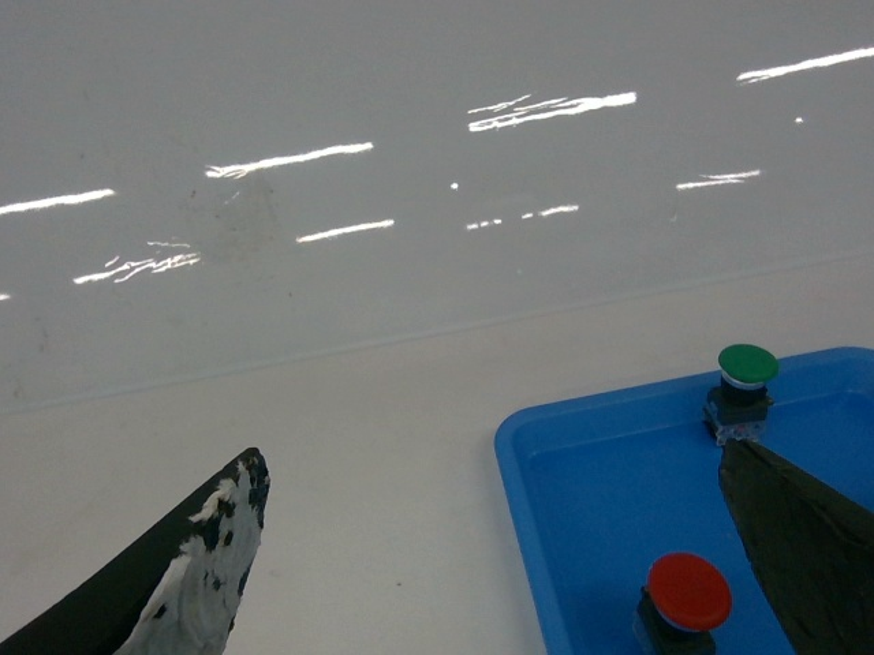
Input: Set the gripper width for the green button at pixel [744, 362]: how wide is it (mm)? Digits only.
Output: 38
